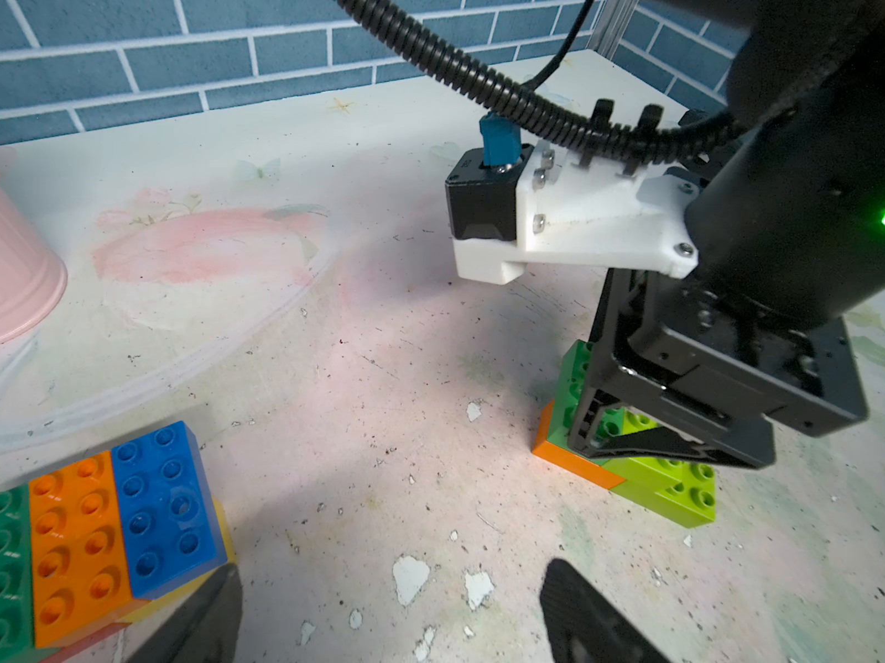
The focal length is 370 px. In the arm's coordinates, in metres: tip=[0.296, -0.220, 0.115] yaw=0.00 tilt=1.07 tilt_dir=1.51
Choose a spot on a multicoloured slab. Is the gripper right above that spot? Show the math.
Multicoloured slab: at (74, 533)
Where the gripper would land: (367, 595)
Offset right in the picture ≈ -0.124 m
Offset up in the picture ≈ 0.018 m
Picture right, in the arm's axes = (cos(yaw), sin(yaw)) = (cos(0.00), sin(0.00)) = (1.000, 0.000)
Picture up, in the arm's axes = (-sin(yaw), cos(yaw)) = (0.000, 1.000)
Move = offset right × picture right + offset up × picture up = -0.124 × (1.000, 0.000) + 0.018 × (0.000, 1.000) = (-0.124, 0.018) m
Target = tip + move = (0.296, -0.220) + (-0.124, 0.018) = (0.172, -0.202) m
Length of the move = √((-0.124)² + 0.018²) = 0.125 m
Lined up (within 0.02 m)? 0.125 ≥ 0.02, so no
